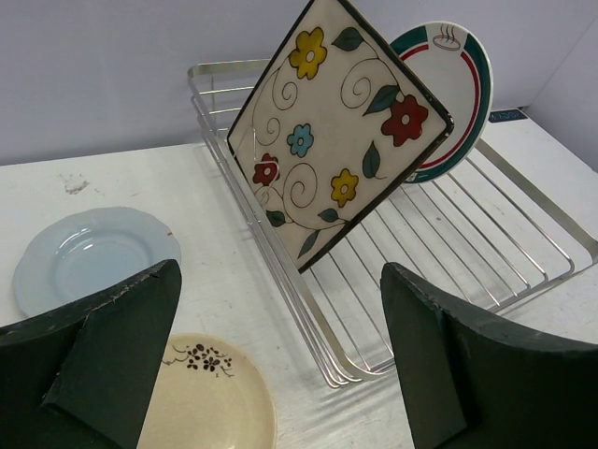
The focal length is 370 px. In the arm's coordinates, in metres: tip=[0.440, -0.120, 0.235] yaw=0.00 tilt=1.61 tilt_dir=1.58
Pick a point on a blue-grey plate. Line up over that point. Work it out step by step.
Blue-grey plate: pixel (94, 248)
Where the gripper would land: (241, 415)
Gap right in the picture ≈ -0.168 m
Gap up in the picture ≈ 0.148 m
Picture right, in the arm's axes = (cos(yaw), sin(yaw)) = (cos(0.00), sin(0.00)) = (1.000, 0.000)
Picture up, in the arm's axes = (-sin(yaw), cos(yaw)) = (0.000, 1.000)
Move = gap right × picture right + gap up × picture up = -0.168 × (1.000, 0.000) + 0.148 × (0.000, 1.000) = (-0.168, 0.148) m
Goal = tip + move = (0.440, -0.120) + (-0.168, 0.148) = (0.272, 0.028) m
Length of the move = √((-0.168)² + 0.148²) = 0.224 m
Lined up to begin with (within 0.02 m)? 0.224 ≥ 0.02, so no
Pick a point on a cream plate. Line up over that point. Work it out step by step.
Cream plate: pixel (210, 402)
Where the gripper would land: (241, 415)
Gap right in the picture ≈ -0.027 m
Gap up in the picture ≈ 0.009 m
Picture right, in the arm's axes = (cos(yaw), sin(yaw)) = (cos(0.00), sin(0.00)) = (1.000, 0.000)
Picture up, in the arm's axes = (-sin(yaw), cos(yaw)) = (0.000, 1.000)
Move = gap right × picture right + gap up × picture up = -0.027 × (1.000, 0.000) + 0.009 × (0.000, 1.000) = (-0.027, 0.009) m
Goal = tip + move = (0.440, -0.120) + (-0.027, 0.009) = (0.413, -0.111) m
Length of the move = √((-0.027)² + 0.009²) = 0.028 m
Lined up to begin with (within 0.02 m)? 0.028 ≥ 0.02, so no
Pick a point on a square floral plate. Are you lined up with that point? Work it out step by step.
Square floral plate: pixel (337, 122)
Where the gripper would land: (241, 415)
Gap right in the picture ≈ 0.058 m
Gap up in the picture ≈ 0.217 m
Picture right, in the arm's axes = (cos(yaw), sin(yaw)) = (cos(0.00), sin(0.00)) = (1.000, 0.000)
Picture up, in the arm's axes = (-sin(yaw), cos(yaw)) = (0.000, 1.000)
Move = gap right × picture right + gap up × picture up = 0.058 × (1.000, 0.000) + 0.217 × (0.000, 1.000) = (0.058, 0.217) m
Goal = tip + move = (0.440, -0.120) + (0.058, 0.217) = (0.498, 0.097) m
Length of the move = √(0.058² + 0.217²) = 0.225 m
Lined up (within 0.02 m)? 0.225 ≥ 0.02, so no
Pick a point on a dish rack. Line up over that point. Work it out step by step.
Dish rack: pixel (476, 229)
Where the gripper would land: (241, 415)
Gap right in the picture ≈ 0.302 m
Gap up in the picture ≈ 0.252 m
Picture right, in the arm's axes = (cos(yaw), sin(yaw)) = (cos(0.00), sin(0.00)) = (1.000, 0.000)
Picture up, in the arm's axes = (-sin(yaw), cos(yaw)) = (0.000, 1.000)
Move = gap right × picture right + gap up × picture up = 0.302 × (1.000, 0.000) + 0.252 × (0.000, 1.000) = (0.302, 0.252) m
Goal = tip + move = (0.440, -0.120) + (0.302, 0.252) = (0.742, 0.132) m
Length of the move = √(0.302² + 0.252²) = 0.393 m
Lined up to begin with (within 0.02 m)? 0.393 ≥ 0.02, so no
